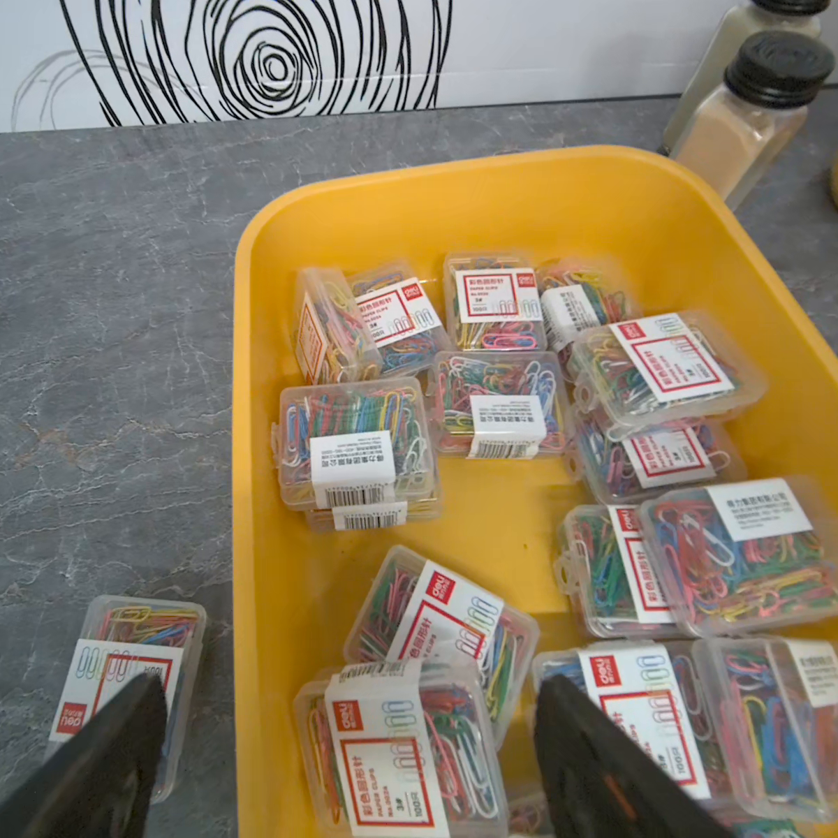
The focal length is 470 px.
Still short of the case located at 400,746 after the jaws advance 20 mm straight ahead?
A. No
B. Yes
B
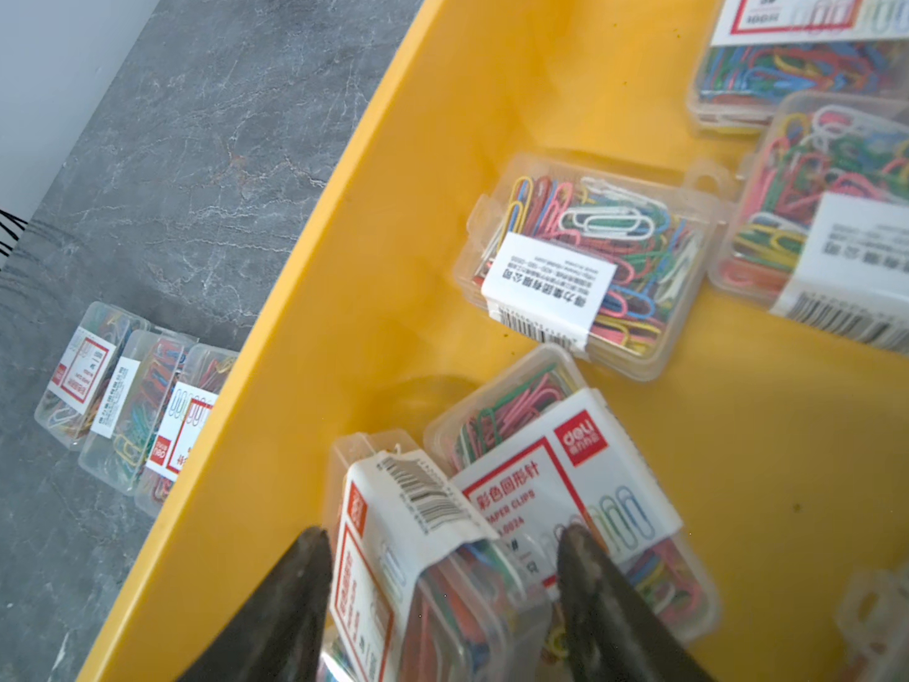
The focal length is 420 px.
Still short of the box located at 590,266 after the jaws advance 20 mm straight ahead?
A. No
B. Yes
B
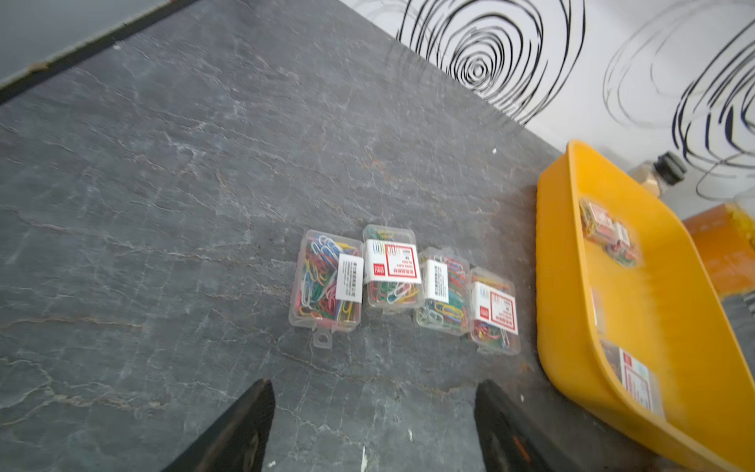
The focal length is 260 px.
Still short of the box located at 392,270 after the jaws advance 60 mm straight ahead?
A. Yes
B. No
A
